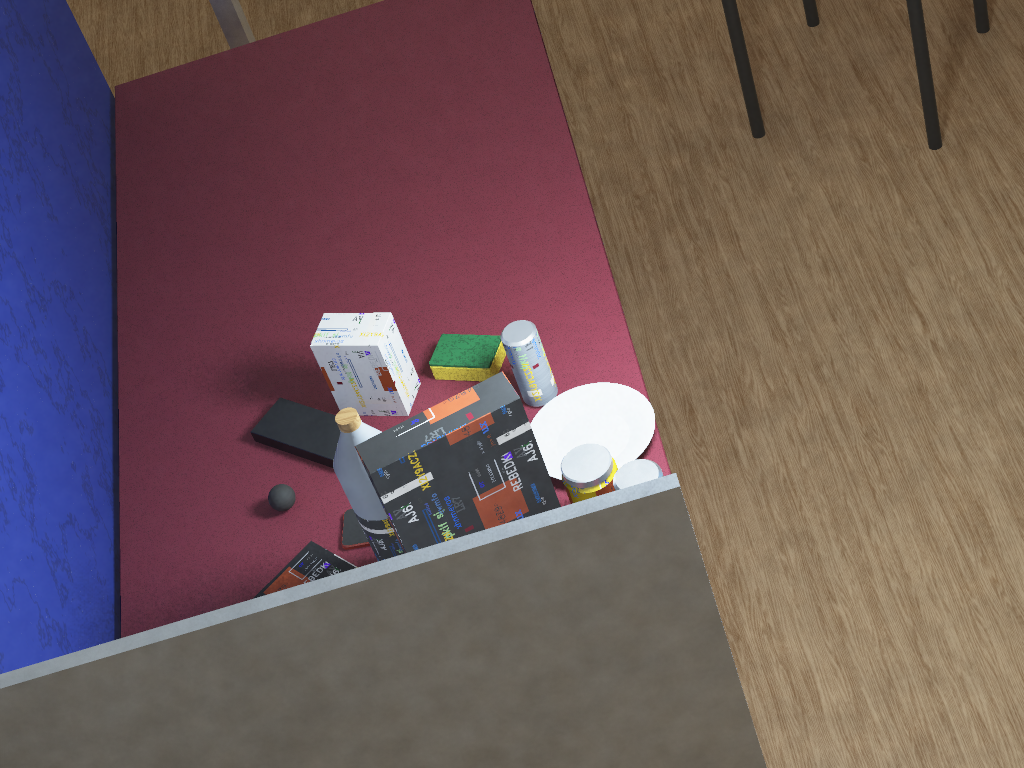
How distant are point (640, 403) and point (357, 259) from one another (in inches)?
25.58

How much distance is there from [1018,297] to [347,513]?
1.482m

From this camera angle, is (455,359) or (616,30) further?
(616,30)

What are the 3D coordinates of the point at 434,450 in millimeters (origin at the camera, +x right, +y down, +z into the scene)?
(-97, 83, 2520)

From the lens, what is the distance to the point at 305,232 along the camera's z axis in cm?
337.7

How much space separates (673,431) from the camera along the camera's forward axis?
3715 millimetres

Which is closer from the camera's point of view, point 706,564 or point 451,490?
point 451,490

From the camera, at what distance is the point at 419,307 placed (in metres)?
3.167

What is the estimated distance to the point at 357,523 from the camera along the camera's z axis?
9.392 feet

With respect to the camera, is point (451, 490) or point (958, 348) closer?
point (451, 490)

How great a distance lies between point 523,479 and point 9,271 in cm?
83.4

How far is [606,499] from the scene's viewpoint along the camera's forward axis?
209.2cm

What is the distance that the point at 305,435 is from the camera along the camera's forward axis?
2997 millimetres

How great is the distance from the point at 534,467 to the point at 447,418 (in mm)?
148

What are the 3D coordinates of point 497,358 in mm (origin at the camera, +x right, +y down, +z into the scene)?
(-22, -38, 3006)

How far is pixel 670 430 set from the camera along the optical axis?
146.41 inches

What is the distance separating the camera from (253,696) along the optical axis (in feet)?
7.221
